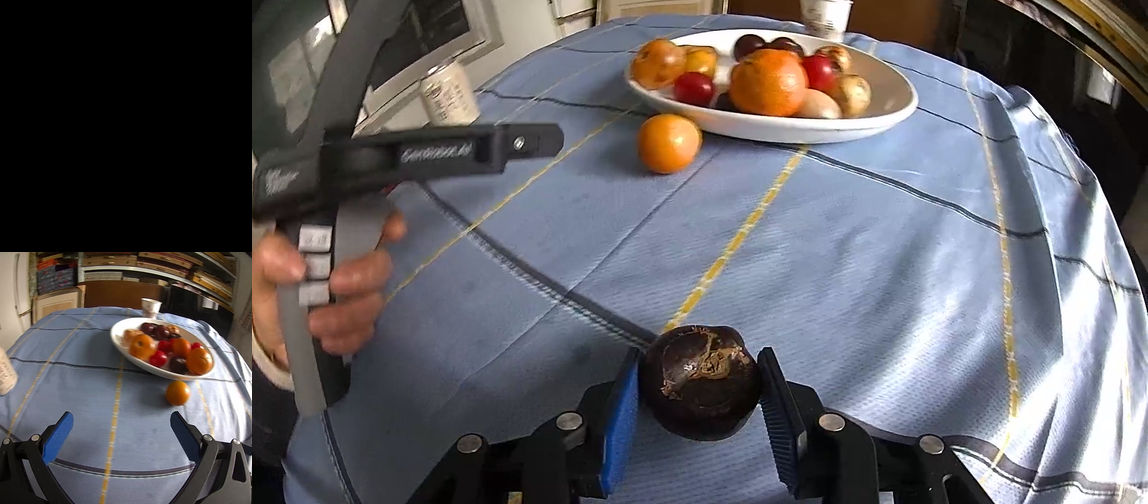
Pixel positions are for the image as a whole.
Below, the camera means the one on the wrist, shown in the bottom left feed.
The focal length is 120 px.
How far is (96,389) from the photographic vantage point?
18.3cm

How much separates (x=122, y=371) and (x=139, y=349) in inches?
2.17

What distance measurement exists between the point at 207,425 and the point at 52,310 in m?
1.49

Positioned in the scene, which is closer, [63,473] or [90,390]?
[63,473]

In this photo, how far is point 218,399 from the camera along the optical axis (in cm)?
19.3

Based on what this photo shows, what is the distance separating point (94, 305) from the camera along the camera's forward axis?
3.493 feet

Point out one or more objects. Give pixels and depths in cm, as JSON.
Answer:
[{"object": "white fruit bowl", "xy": [162, 370], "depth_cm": 17.4}, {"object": "loose orange", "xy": [177, 393], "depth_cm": 15.6}]

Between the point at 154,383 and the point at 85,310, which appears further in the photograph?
the point at 85,310

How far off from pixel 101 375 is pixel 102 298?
118.0 centimetres

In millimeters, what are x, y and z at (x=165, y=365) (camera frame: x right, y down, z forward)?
(78, -25, 226)

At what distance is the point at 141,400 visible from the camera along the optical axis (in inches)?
7.02

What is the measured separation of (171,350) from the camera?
0.798 ft

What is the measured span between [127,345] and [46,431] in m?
0.23

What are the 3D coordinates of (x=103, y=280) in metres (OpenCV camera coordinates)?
(-0.218, -0.998, 0.899)

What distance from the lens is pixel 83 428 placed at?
139 millimetres

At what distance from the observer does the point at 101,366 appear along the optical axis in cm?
22.1

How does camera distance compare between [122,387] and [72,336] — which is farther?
[72,336]

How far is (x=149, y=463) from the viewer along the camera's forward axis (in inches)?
4.54
